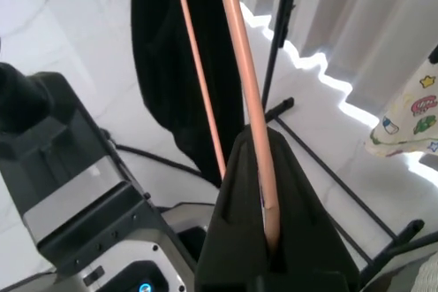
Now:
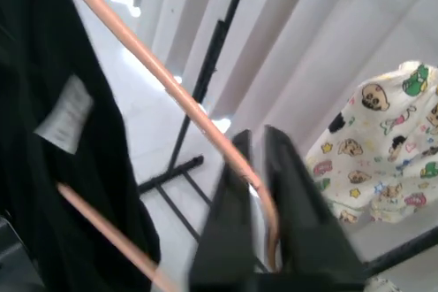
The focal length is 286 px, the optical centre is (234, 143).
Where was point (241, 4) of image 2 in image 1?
out of view
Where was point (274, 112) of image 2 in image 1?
[369, 40]
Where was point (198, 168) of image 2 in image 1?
[289, 111]
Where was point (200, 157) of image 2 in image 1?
[291, 100]
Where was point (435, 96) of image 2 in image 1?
out of view
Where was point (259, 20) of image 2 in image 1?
out of view
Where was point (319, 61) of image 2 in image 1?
out of view
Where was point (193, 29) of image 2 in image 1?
out of view
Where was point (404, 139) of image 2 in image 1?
out of view
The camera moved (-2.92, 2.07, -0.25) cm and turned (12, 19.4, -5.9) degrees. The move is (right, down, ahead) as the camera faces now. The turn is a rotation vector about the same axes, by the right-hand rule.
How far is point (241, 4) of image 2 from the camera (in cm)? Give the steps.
In image 1: out of view, so can't triangulate
Depth by eye ≈ 117.7 cm
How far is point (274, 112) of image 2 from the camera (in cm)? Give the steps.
In image 1: (369, 40)
Lens distortion: small
Corrected for the turn = (369, 40) rotated by (-12, -19.4, 5.9) degrees = (265, 118)
Disparity in x = 265 - 274 = -9 px, too small to triangulate
Depth by eye ≈ 126.4 cm
